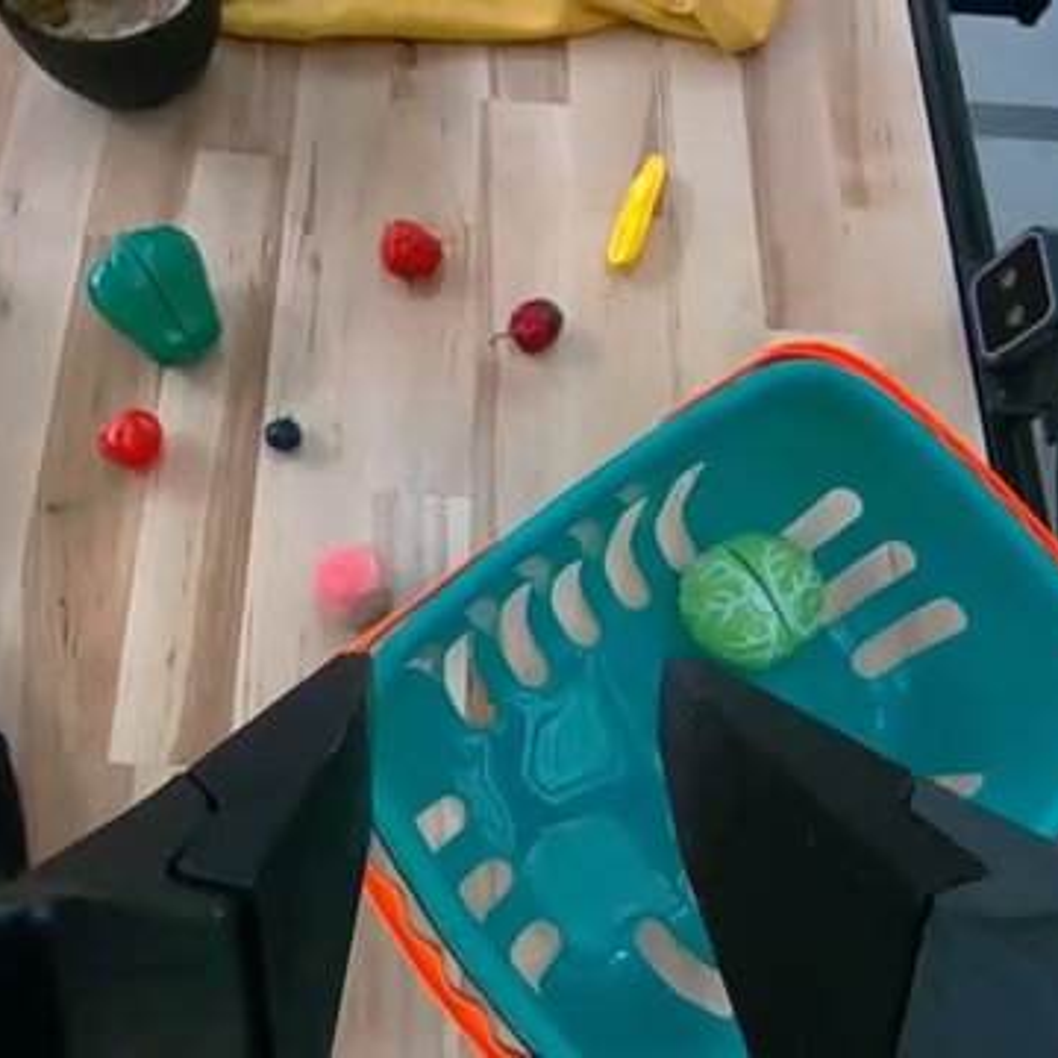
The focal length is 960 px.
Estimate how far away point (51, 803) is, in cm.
34.6
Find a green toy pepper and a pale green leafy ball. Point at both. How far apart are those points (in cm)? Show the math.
Green toy pepper: pixel (151, 289), depth ~ 37.3 cm
Pale green leafy ball: pixel (750, 603), depth ~ 35.8 cm
Difference in the image plane ~ 26.1 cm
Depth difference = 37.3 - 35.8 = 1.5 cm
Straight-line distance = sqrt(difference in the image plane**2 + depth difference**2) = sqrt(26.1**2 + 1.5**2) = 26.1 cm
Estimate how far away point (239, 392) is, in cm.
40.5
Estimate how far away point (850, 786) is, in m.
0.073
